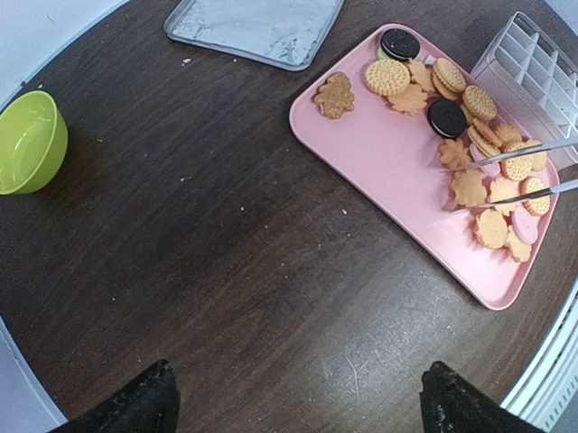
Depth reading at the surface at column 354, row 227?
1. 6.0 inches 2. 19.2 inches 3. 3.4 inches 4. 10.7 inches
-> 4. 10.7 inches
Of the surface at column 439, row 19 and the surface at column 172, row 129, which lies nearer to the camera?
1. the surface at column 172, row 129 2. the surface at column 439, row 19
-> 1. the surface at column 172, row 129
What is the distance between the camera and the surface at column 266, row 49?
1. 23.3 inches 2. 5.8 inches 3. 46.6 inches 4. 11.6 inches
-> 4. 11.6 inches
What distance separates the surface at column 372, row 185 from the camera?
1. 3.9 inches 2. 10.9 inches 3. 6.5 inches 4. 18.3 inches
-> 2. 10.9 inches
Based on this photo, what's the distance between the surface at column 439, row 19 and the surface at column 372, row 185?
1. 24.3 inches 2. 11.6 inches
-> 2. 11.6 inches
